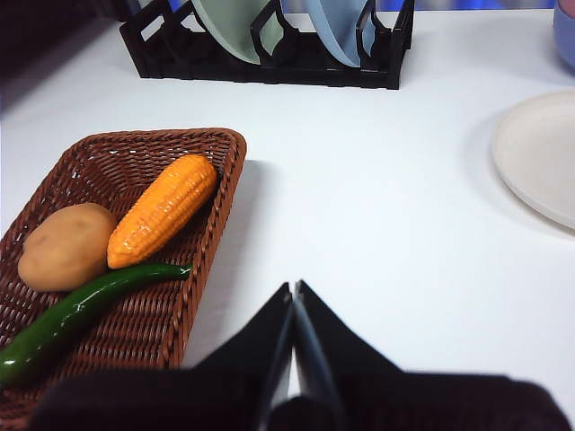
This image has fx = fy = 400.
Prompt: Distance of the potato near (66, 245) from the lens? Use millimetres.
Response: 312 millimetres.

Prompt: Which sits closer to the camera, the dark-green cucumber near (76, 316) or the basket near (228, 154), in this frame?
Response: The dark-green cucumber.

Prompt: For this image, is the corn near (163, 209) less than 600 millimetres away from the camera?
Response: Yes.

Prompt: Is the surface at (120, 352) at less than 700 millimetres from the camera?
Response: Yes.

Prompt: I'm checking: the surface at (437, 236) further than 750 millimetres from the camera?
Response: No.

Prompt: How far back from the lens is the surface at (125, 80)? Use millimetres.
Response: 626 millimetres.

